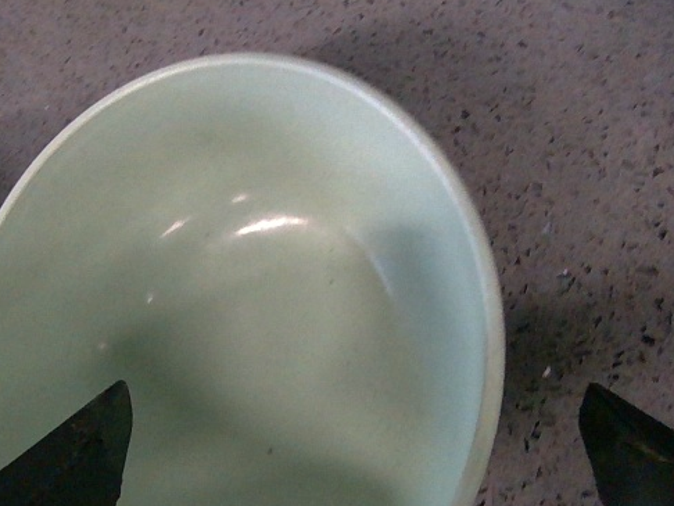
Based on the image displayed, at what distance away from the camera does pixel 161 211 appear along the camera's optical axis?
0.158 m

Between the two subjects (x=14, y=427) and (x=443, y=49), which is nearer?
(x=14, y=427)

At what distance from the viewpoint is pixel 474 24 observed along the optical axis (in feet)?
0.552

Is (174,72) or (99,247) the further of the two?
(99,247)

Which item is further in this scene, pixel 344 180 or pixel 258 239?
pixel 258 239

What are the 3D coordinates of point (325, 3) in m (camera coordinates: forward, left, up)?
(0.188, 0.004, 0.084)

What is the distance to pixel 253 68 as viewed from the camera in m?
0.113

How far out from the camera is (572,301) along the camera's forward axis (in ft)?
0.459

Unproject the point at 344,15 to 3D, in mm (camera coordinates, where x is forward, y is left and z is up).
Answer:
(184, -2, 78)

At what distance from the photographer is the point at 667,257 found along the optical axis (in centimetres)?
13.6

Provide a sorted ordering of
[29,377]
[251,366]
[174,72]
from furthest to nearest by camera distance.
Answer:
1. [251,366]
2. [29,377]
3. [174,72]

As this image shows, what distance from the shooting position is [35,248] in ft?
0.452

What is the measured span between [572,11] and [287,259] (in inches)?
4.17

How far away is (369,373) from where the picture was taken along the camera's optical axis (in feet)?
0.491

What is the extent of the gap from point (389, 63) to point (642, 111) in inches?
2.81

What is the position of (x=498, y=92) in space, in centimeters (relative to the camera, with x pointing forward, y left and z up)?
(16.0, -4.5, 4.5)

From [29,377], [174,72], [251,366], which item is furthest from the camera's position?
[251,366]

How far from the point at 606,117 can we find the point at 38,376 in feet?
0.544

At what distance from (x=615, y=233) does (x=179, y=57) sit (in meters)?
0.156

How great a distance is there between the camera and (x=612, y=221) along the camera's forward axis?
0.142m

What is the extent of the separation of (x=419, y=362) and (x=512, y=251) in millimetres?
38

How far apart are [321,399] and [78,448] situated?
0.083 metres

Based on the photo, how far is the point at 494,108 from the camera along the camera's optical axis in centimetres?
16.0
